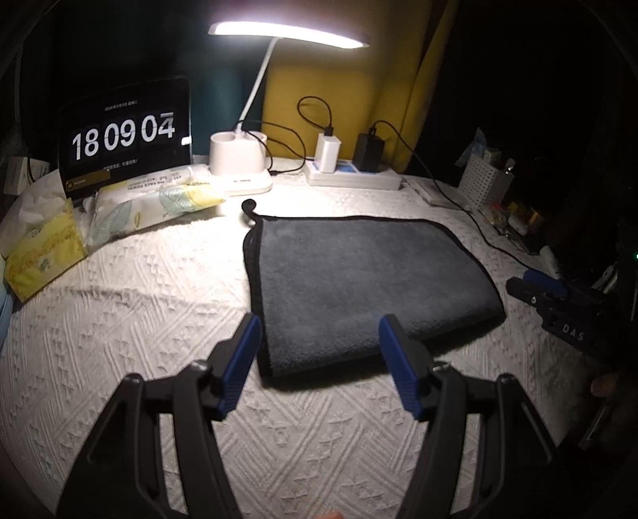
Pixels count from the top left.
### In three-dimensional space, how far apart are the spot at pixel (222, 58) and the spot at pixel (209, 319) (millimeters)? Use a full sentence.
The 3D distance between the spot at pixel (222, 58) and the spot at pixel (209, 319) comes to 394 mm.

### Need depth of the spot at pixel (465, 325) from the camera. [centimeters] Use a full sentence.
The spot at pixel (465, 325) lies at roughly 22.3 cm from the camera.

